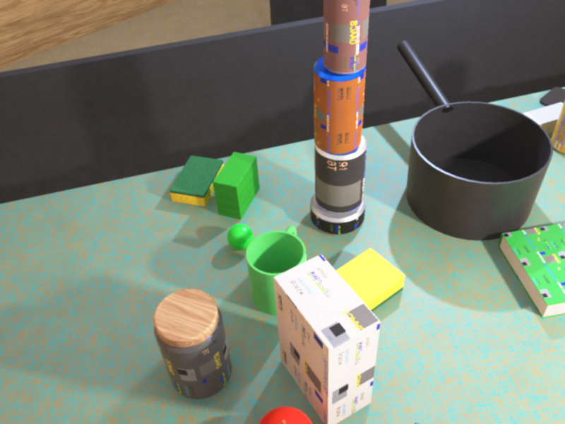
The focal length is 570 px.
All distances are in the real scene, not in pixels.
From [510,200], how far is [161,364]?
523mm

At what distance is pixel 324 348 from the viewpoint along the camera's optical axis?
55.1 centimetres

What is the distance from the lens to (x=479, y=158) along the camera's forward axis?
977 mm

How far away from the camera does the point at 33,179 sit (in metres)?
1.212

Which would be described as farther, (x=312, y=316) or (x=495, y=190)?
(x=495, y=190)

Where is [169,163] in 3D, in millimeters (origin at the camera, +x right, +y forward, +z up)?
(-252, 1280, 108)

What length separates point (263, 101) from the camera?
1237 millimetres

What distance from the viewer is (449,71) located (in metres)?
1.318

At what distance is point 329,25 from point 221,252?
0.371m

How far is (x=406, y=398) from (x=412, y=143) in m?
0.367

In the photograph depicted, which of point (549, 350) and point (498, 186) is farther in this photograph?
point (498, 186)

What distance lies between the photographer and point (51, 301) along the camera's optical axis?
811 mm

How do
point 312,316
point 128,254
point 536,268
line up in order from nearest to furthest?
point 312,316, point 536,268, point 128,254

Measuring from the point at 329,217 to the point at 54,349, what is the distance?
422 millimetres

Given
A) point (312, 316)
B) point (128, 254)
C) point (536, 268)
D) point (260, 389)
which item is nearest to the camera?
point (312, 316)

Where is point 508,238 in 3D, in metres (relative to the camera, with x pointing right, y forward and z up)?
(0.323, 0.816, -0.038)

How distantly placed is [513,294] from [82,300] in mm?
599

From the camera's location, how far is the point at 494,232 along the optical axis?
844mm

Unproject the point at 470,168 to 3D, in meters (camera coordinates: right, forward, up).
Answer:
(0.318, 0.967, 0.073)

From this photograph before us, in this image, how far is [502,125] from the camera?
0.918m

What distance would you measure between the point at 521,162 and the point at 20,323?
0.790 meters

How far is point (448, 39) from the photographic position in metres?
1.259
